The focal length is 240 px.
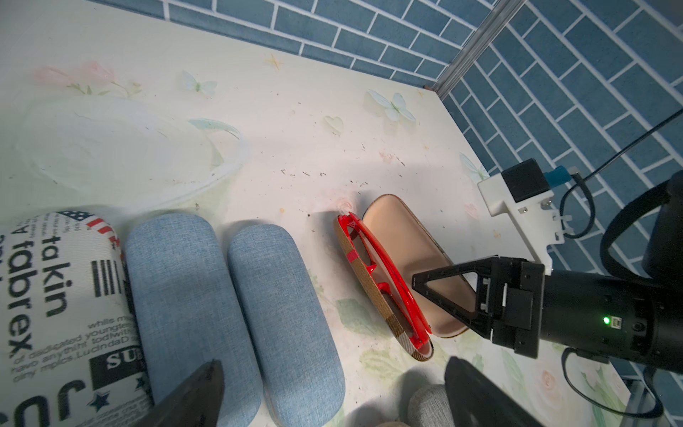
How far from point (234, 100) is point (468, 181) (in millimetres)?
460

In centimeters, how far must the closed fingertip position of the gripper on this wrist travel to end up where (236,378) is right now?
9.7

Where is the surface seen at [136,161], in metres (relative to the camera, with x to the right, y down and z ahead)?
(-0.187, -0.058, 0.227)

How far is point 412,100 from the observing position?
557 millimetres

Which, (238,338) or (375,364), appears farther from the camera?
(375,364)

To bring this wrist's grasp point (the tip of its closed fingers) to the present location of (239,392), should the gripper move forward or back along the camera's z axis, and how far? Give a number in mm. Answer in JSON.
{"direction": "forward", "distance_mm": 58}

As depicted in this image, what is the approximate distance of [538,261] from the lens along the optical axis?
197mm

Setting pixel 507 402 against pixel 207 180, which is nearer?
pixel 507 402

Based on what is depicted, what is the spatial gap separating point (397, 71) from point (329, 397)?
2.106ft

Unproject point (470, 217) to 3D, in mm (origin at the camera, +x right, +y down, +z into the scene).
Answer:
(250, -15, 439)

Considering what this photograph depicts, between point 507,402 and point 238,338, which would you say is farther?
point 238,338

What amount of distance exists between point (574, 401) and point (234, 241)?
51.8 cm

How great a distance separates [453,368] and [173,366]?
0.155 metres

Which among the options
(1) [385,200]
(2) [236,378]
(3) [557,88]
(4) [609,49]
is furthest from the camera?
(3) [557,88]

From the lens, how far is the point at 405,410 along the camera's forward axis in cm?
23.6

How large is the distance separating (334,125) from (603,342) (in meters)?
0.367

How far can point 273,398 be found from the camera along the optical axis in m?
0.166

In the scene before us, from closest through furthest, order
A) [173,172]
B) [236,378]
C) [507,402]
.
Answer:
1. [507,402]
2. [236,378]
3. [173,172]

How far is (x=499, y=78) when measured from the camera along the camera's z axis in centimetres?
57.3

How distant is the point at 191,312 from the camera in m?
0.162

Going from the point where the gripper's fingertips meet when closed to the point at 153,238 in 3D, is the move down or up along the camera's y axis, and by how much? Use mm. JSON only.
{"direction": "up", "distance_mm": 42}

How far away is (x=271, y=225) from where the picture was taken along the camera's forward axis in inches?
9.00

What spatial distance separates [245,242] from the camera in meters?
0.209

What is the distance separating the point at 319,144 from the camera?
0.349m

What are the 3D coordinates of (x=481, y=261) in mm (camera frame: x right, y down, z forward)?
(138, 31, 223)

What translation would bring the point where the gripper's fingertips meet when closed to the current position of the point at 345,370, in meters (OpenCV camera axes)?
(0.010, 0.078, 0.133)

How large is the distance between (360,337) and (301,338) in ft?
0.274
